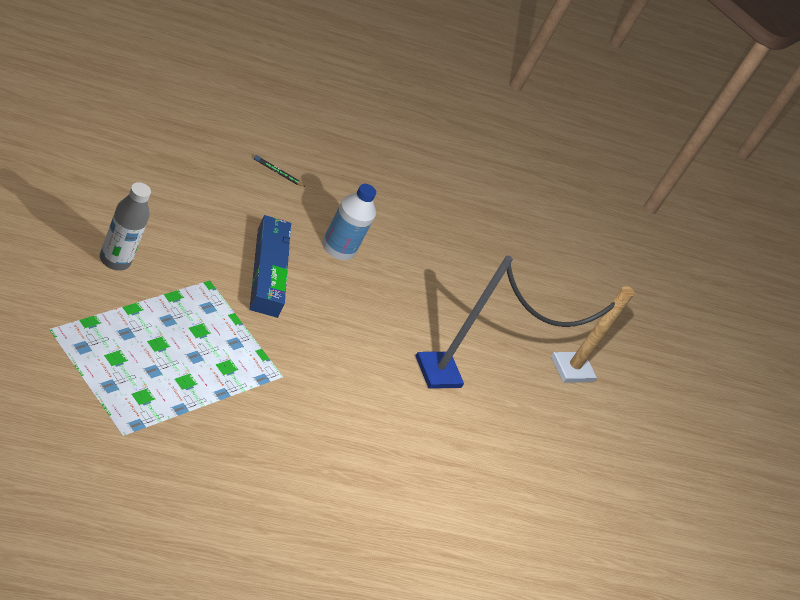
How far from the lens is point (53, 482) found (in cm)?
212.0

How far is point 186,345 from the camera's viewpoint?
7.796ft

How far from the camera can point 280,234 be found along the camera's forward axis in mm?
2568

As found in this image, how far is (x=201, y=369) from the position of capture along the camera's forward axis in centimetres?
235.5

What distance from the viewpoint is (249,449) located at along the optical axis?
2288 mm

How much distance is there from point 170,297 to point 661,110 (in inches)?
53.27

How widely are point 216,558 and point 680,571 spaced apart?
2.512 ft

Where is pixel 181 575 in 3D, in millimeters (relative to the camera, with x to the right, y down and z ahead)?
(-294, 371, 2098)

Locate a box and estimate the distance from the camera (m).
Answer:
[270,266], 2.509 m

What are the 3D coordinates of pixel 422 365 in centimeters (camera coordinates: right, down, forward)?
(3.6, 10.6, 252.6)

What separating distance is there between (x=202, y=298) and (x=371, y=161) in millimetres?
532

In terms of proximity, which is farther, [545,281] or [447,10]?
[447,10]

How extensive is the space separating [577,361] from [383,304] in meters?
0.345

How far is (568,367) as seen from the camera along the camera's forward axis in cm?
265.1

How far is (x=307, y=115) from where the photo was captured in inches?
112.79

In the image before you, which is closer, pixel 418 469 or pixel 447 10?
pixel 418 469

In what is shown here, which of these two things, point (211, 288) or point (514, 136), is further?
point (514, 136)

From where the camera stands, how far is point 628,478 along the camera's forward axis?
2.549 m

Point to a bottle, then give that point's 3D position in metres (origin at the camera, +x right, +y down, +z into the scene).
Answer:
(350, 223), at (-0.082, -0.127, 2.580)
